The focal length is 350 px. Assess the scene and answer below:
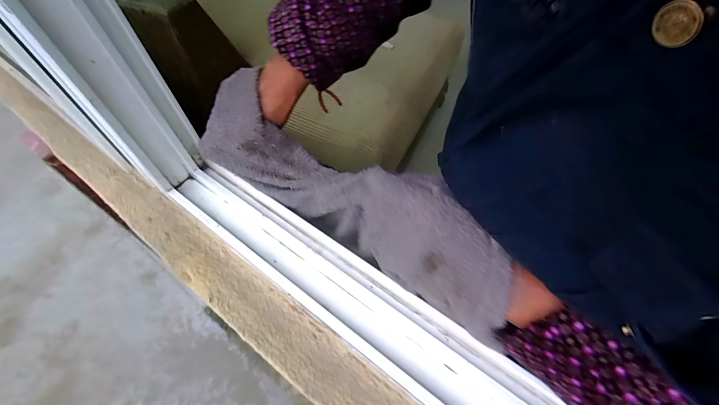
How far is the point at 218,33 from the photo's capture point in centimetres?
124.3

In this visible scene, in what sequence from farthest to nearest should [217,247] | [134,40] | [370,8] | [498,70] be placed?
[217,247]
[134,40]
[370,8]
[498,70]

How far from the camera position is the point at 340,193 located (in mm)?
366

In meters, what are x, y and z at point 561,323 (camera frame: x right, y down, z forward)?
(0.134, 0.080, 0.229)

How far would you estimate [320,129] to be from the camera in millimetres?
1169

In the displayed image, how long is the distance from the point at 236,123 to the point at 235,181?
0.124 meters

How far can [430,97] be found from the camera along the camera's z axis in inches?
51.82

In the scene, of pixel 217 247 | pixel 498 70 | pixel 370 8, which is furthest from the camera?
pixel 217 247

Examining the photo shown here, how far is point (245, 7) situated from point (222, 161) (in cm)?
164.1

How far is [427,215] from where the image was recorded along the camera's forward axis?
0.853 ft

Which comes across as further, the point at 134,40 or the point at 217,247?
the point at 217,247

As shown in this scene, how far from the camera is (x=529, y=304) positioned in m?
0.256

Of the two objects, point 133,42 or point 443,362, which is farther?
point 133,42

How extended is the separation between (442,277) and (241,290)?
25.5 cm

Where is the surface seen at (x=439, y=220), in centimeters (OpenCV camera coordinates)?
(5.9, 1.4, 25.7)

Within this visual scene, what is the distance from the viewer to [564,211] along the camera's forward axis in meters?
0.176

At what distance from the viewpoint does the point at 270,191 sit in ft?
1.402

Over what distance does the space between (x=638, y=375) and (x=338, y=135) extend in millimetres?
1017

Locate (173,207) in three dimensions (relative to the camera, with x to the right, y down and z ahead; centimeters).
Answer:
(-26.6, 0.7, 49.6)

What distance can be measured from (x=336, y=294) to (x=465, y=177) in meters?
0.213

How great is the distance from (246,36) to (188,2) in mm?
725

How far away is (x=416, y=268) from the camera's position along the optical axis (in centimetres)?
27.5

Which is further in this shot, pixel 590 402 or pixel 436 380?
pixel 436 380
